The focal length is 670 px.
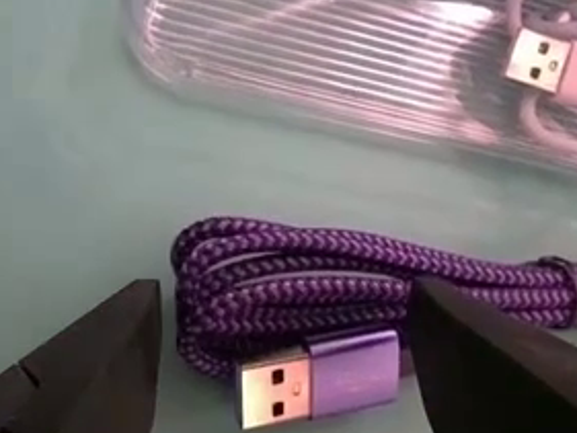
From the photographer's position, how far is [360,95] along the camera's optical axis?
0.146 m

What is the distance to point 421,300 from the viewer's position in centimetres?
10.4

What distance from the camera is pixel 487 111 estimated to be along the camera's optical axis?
0.511ft

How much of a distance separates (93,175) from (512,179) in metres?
0.090

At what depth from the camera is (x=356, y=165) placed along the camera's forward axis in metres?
0.139

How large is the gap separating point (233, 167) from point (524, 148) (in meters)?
0.069

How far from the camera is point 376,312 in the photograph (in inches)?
4.44

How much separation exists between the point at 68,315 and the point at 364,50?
0.285 feet

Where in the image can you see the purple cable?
(530,298)

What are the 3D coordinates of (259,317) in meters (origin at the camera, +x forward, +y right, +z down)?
(0.106, -0.005, 0.016)

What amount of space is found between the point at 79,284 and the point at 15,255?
0.011m

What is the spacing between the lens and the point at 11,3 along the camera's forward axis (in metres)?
0.127

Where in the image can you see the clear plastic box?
(407, 21)

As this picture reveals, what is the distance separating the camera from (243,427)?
0.334 ft

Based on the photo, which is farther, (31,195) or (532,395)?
(31,195)

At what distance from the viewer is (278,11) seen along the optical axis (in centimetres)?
14.7

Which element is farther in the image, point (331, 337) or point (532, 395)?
point (331, 337)

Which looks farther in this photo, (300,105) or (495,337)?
(300,105)

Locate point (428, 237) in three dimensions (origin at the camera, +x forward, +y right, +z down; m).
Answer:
(0.137, 0.028, 0.004)
